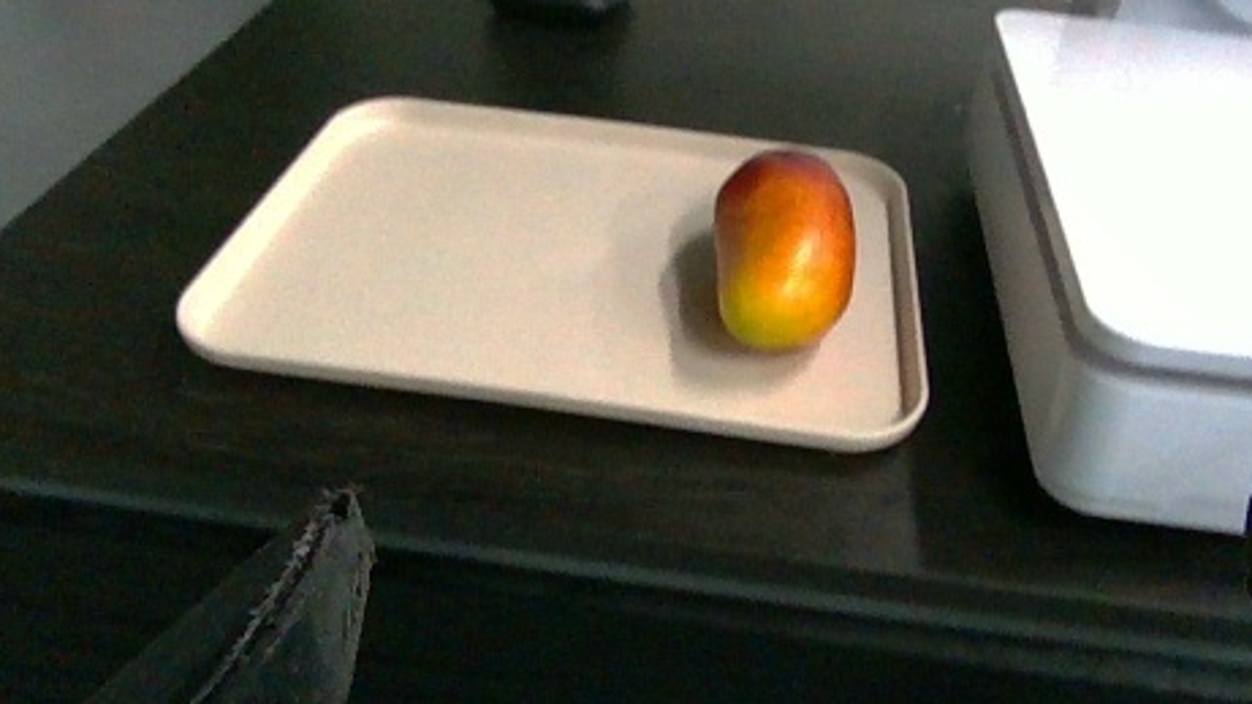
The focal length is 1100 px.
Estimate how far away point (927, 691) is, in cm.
38.6
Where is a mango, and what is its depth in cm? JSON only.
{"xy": [783, 216], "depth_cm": 44.5}
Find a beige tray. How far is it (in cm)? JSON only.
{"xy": [511, 256], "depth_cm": 49.9}
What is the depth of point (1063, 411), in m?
0.370
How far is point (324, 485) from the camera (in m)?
0.384
